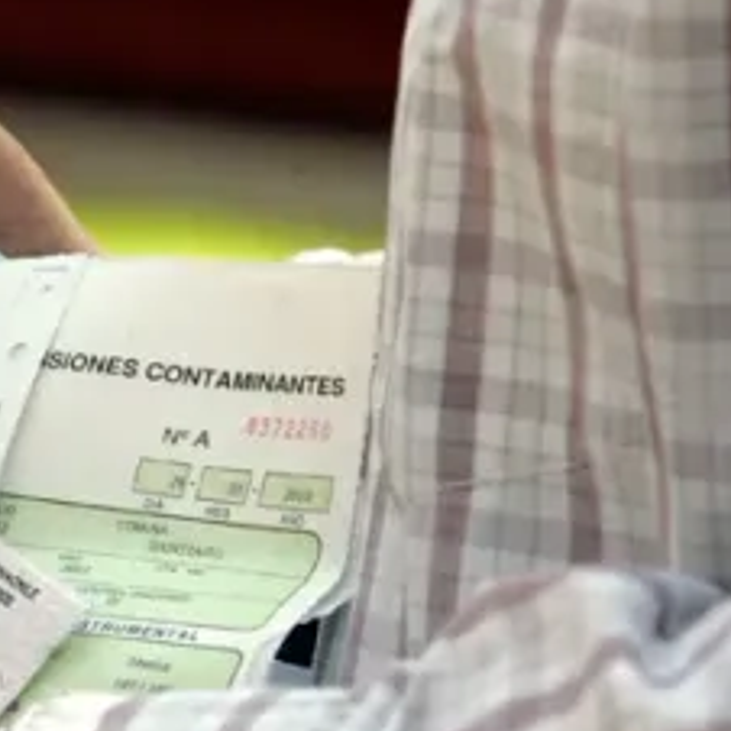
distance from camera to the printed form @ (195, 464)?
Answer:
0.75 meters
